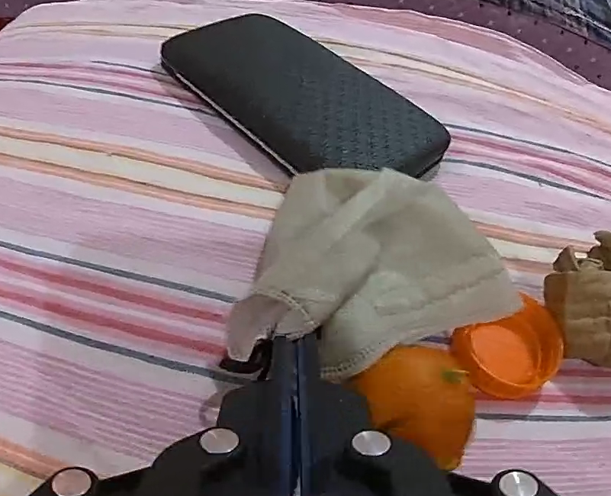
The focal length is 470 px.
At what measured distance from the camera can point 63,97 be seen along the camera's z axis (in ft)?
0.70

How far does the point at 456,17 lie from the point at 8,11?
2.754ft

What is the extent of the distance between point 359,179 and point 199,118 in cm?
10.0

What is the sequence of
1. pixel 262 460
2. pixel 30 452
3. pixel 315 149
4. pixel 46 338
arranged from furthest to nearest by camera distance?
pixel 315 149 → pixel 46 338 → pixel 30 452 → pixel 262 460

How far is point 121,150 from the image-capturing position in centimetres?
19.3

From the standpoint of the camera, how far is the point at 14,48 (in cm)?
24.9

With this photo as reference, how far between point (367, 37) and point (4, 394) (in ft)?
0.92

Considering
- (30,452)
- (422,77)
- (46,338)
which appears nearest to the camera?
(30,452)

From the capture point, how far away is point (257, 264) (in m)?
0.17

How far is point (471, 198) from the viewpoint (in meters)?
0.21

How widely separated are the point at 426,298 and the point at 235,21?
0.20m

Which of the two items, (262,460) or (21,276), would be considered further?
(21,276)

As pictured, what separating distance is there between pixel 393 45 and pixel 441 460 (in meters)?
0.25

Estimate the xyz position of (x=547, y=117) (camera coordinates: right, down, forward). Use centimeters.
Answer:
(15.2, -8.1, 26.1)

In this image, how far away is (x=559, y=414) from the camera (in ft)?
0.46

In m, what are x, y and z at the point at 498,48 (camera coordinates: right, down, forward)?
(0.140, -0.142, 0.297)

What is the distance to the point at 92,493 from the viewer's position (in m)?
0.06

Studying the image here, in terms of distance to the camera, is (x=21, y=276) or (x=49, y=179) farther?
(x=49, y=179)

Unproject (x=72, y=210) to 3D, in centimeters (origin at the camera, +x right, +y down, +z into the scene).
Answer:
(-9.0, -1.4, 16.5)

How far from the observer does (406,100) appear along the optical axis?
0.746 feet

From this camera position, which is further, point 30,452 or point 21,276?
point 21,276

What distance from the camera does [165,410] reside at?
124 mm

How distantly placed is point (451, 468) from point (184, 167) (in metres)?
0.15
